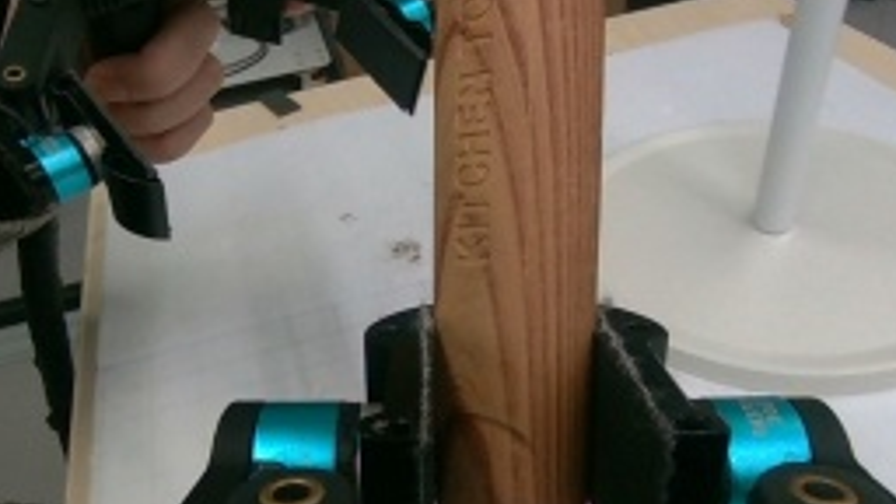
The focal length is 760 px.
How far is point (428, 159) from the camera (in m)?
0.49
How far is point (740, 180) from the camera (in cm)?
41.1
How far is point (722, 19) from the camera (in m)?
0.61
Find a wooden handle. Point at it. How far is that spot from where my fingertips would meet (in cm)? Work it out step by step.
Where the fingertips would meet: at (491, 386), depth: about 11.2 cm
Wooden handle: at (519, 1), depth: about 9.1 cm
Ahead = object depth - fingertip depth = 9.1 - 11.2 = -2.1 cm
Right of the fingertips: about 0.2 cm
Down from the fingertips: about -4.7 cm
Straight-line distance = sqrt(ahead^2 + right^2 + down^2) = sqrt((-2.1)^2 + 0.2^2 + (-4.7)^2) = 5.2 cm
